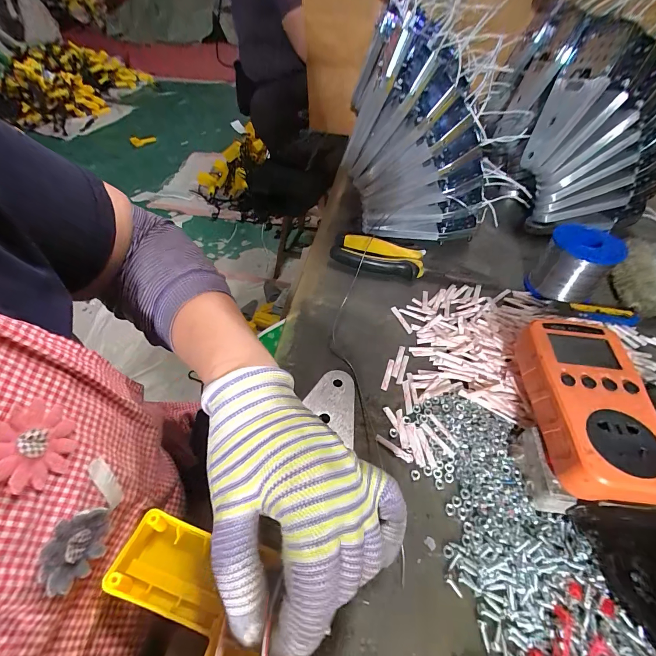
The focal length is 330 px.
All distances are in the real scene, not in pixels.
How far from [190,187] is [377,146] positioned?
1.760 metres

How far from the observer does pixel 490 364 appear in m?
0.300

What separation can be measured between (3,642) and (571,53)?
64.8 cm

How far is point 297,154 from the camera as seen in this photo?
34.02 inches

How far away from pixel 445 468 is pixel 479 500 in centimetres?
2.9

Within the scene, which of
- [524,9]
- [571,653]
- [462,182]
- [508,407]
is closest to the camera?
[571,653]

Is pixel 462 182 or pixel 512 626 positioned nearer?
pixel 512 626

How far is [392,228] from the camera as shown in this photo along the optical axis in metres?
0.413

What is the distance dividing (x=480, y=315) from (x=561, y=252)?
10.0cm

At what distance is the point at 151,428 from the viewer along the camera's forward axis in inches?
9.39

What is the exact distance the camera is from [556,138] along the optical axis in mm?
376

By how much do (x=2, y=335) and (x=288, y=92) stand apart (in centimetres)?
71.6

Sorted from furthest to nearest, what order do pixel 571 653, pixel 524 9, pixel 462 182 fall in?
pixel 524 9 > pixel 462 182 > pixel 571 653

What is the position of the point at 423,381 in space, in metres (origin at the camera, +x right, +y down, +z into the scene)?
(0.086, 0.048, 0.295)

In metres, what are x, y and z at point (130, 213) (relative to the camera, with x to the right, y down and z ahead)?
(-0.171, -0.099, 0.286)

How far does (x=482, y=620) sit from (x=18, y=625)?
0.238 meters

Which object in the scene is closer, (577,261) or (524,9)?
(577,261)

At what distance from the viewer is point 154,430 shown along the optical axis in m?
0.242

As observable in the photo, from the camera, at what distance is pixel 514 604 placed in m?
0.202

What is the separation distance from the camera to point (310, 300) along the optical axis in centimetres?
35.3

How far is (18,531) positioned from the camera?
0.144m

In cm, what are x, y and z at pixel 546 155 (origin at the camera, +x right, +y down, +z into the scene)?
(25.7, -20.2, 38.7)
